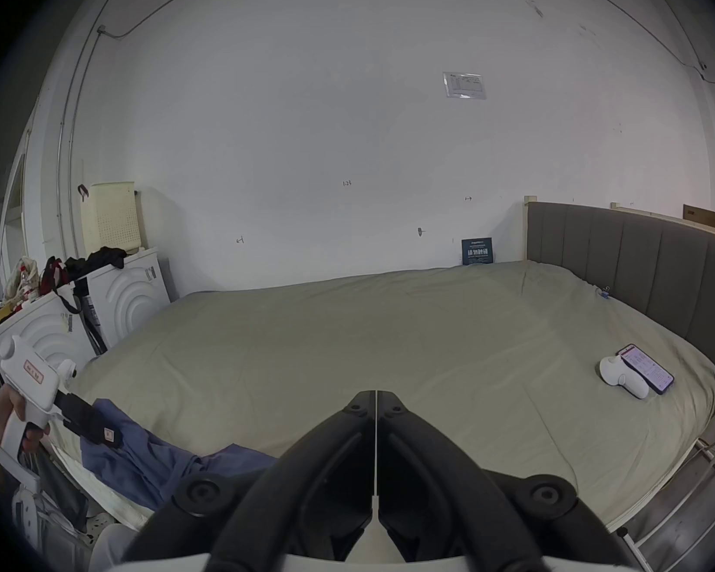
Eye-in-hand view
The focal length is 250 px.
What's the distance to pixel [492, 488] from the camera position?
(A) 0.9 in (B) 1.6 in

B

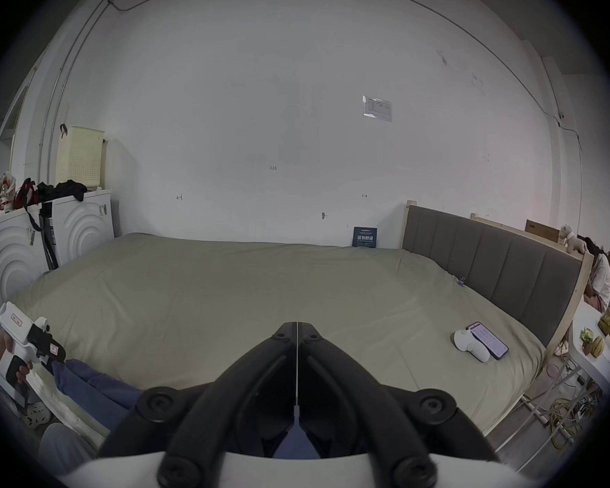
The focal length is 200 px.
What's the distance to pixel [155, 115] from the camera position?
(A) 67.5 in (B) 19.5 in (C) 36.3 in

C

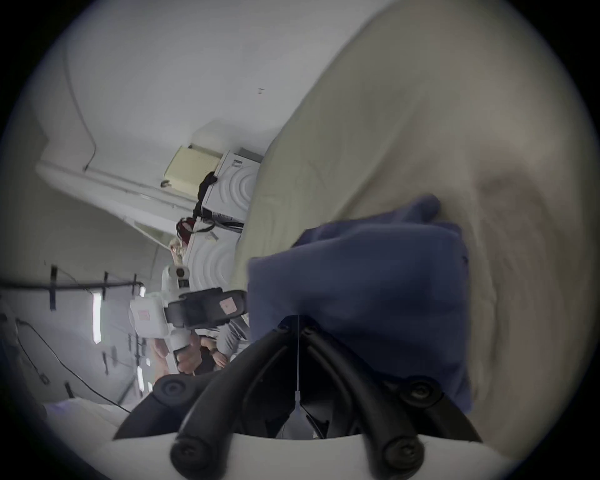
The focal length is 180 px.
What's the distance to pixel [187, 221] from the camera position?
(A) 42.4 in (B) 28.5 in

A

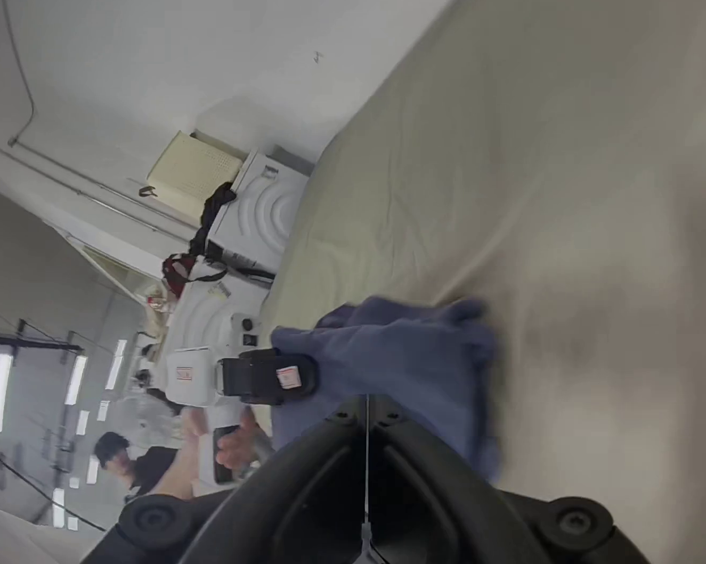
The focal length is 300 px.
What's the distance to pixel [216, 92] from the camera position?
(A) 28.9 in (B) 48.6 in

B

